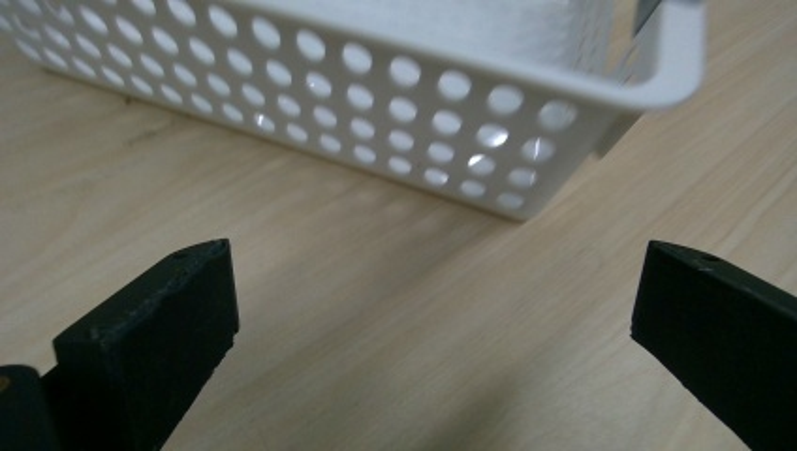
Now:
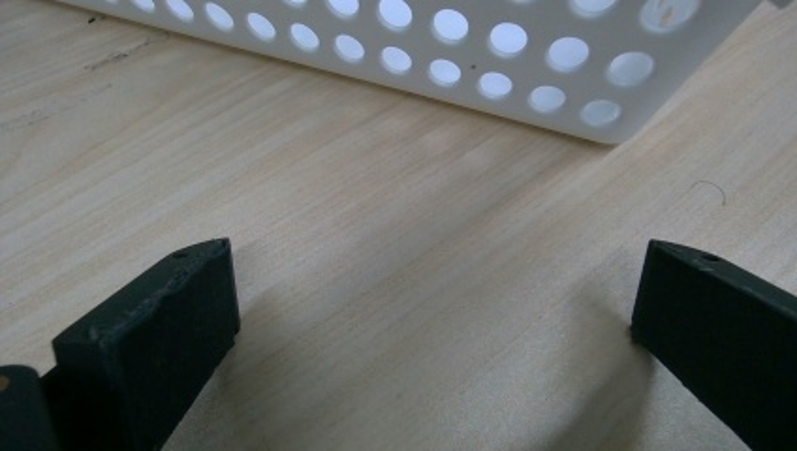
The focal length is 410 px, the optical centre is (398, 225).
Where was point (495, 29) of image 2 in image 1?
[432, 145]
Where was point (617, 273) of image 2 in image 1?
[518, 317]
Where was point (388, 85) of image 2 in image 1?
[358, 167]
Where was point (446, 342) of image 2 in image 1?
[392, 366]
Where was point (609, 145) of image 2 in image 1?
[523, 219]
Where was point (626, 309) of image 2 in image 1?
[522, 344]
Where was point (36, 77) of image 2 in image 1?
[85, 150]
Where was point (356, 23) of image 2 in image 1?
[335, 129]
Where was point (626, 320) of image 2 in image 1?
[521, 352]
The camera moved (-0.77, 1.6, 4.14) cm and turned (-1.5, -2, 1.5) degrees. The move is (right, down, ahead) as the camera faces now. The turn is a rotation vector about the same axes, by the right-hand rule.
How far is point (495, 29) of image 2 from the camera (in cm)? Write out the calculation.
In image 1: (432, 145)
Lens distortion: small
Without the rotation = (432, 145) rotated by (1.5, 2, -1.5) degrees = (444, 132)
Disparity in y = 132 - 29 = 103 px
Pixels from centre = 132 - 225 = -93 px
Depth = (focal length * move down - pixels from centre * move ahead) / disparity = (410 * 1.6 - (-93) * 4.14) / 103 = (656 - (-385.02)) / 103 = 1041.02 / 103 = 10.1 cm
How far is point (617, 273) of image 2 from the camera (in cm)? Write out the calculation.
In image 1: (518, 317)
Lens distortion: small
Without the rotation = (518, 317) rotated by (1.5, 2, -1.5) degrees = (535, 303)
Disparity in x = 535 - 617 = -82 px
Pixels from centre = 535 - 398 = 137 px
Depth = (focal length * move right - pixels from centre * move ahead) / disparity = (410 * (-0.77) - 137 * 4.14) / (-82) = (-315.7 - 567.18) / (-82) = -882.88 / (-82) = 10.8 cm
